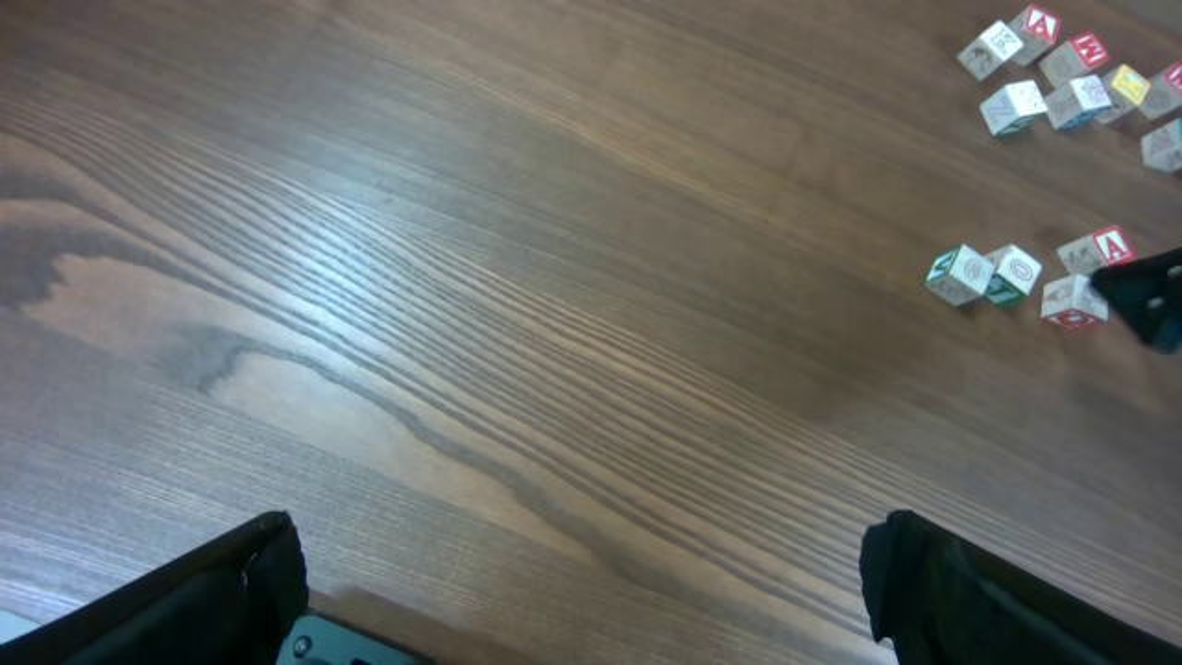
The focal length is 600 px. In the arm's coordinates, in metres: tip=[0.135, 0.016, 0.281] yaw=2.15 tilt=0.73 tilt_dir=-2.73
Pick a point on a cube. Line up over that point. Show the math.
Cube: at (957, 276)
Spot straight below the gripper: (519, 506)
Offset right in the picture ~ 0.312 m
Offset up in the picture ~ 0.163 m
Picture right, in the arm's axes = (cos(yaw), sin(yaw)) = (cos(2.15), sin(2.15)) = (-0.547, 0.837)
Picture up, in the arm's axes = (-sin(yaw), cos(yaw)) = (-0.837, -0.547)
Move = offset right * picture right + offset up * picture up = 0.312 * (-0.547, 0.837) + 0.163 * (-0.837, -0.547) = (-0.307, 0.172) m
New position = tip + move = (0.135, 0.016) + (-0.307, 0.172) = (-0.172, 0.188) m
Length of the move = sqrt((-0.307)**2 + 0.172**2) = 0.352 m
Lined up to begin with (within 0.02 m)? 0.352 >= 0.02, so no
